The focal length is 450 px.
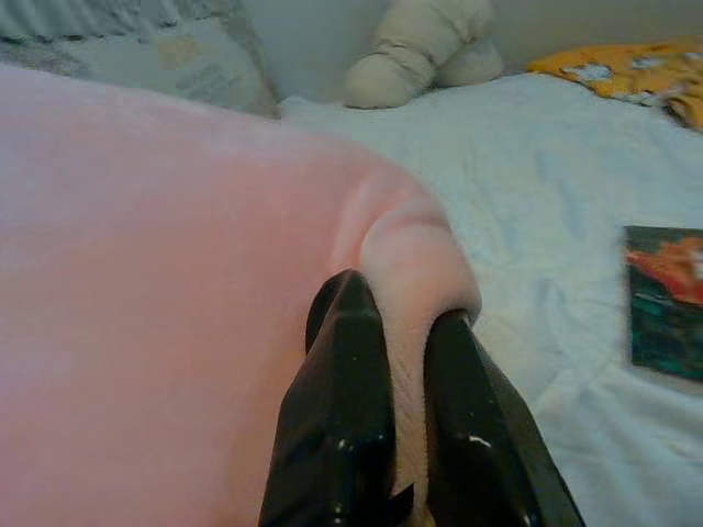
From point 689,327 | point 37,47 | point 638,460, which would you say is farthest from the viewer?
point 37,47

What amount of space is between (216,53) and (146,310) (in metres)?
0.964

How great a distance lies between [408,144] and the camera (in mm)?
810

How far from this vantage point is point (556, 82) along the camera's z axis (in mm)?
1080

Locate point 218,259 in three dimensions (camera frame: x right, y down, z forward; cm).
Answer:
(-3.4, 0.0, 11.4)

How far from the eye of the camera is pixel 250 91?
3.418 ft

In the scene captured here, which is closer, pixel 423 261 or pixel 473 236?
pixel 423 261

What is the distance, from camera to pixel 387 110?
104.1 cm

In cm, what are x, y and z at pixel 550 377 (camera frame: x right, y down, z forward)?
(14.6, 8.5, 32.4)

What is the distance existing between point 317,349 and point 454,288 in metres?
0.027

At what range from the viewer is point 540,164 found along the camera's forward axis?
2.157ft

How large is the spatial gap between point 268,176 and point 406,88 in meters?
1.064

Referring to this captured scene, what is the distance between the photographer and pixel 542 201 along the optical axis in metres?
0.558

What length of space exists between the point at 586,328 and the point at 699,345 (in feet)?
0.245

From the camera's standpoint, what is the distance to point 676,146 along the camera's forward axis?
652mm

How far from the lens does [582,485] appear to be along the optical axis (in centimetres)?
27.8

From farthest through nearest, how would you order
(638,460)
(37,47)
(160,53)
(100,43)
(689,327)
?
(160,53) → (100,43) → (37,47) → (689,327) → (638,460)

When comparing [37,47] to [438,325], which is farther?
[37,47]

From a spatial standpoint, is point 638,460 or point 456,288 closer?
point 456,288

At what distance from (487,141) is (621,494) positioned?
62.0cm

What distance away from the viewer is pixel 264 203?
0.124 m

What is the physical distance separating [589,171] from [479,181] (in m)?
0.149

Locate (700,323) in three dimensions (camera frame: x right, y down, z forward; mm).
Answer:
(271, 49, 343)
